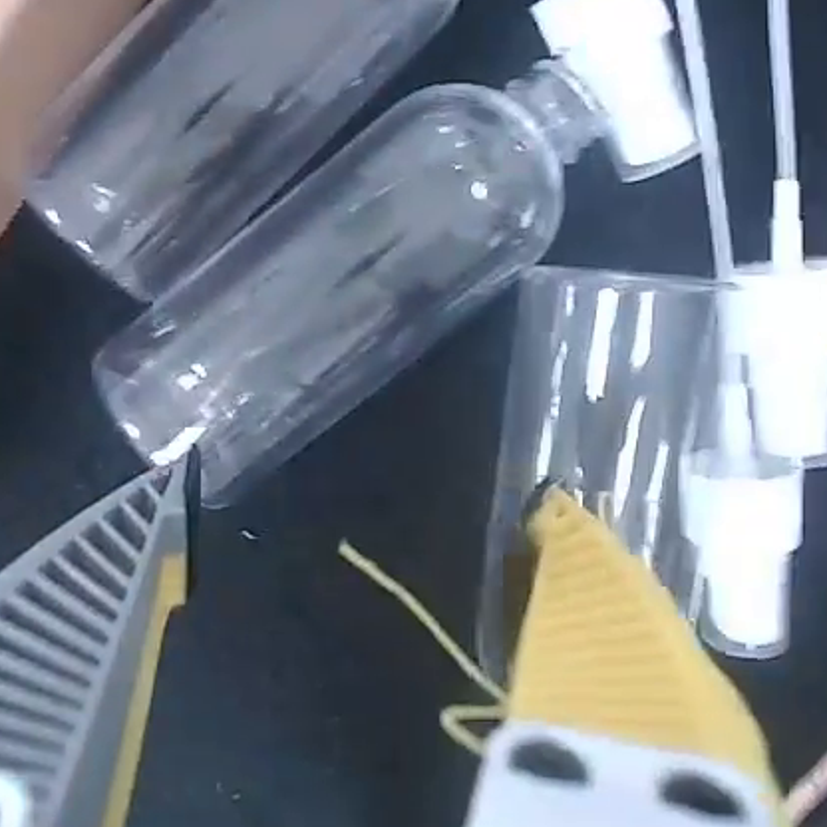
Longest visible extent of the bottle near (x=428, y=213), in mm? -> 118 mm or so.
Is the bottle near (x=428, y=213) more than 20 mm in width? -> yes
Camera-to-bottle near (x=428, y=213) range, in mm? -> 177 mm.
